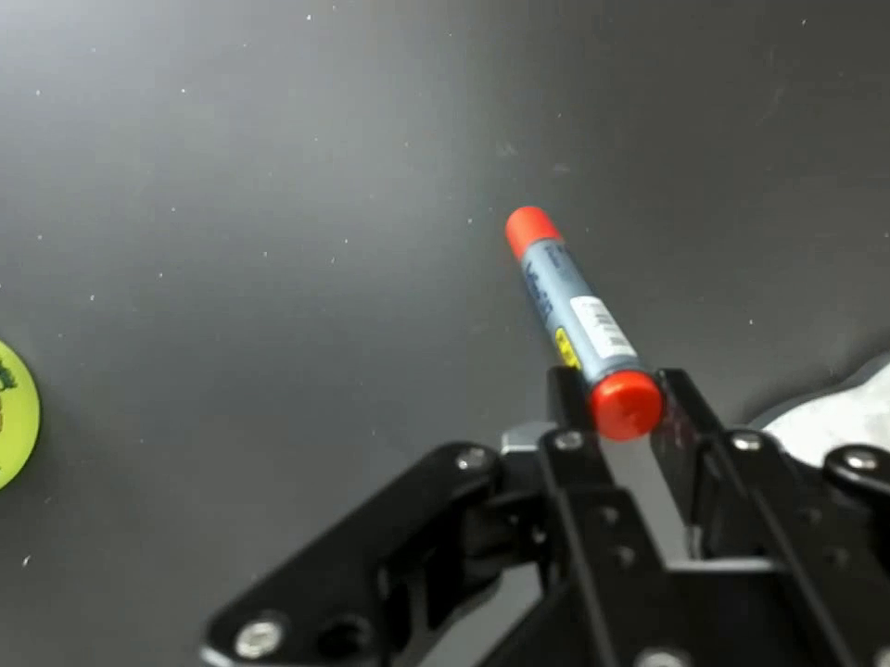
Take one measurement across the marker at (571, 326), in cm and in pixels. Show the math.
True size ~ 1.7 cm
Edge pixels: (552, 337), (606, 308)
Size in pixels = sqrt((606 - 552)**2 + (337 - 308)**2) = 61 px
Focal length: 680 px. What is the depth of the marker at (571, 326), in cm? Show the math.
Depth = focal length * true size / size in pixels = 680 * 1.7 / 61 = 19.0 cm
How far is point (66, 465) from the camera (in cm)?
32.2
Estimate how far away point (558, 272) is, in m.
0.21
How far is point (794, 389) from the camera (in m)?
0.32
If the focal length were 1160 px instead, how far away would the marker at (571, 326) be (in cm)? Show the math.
Depth = focal length * true size / size in pixels = 1160 * 1.7 / 61 = 32.3 cm
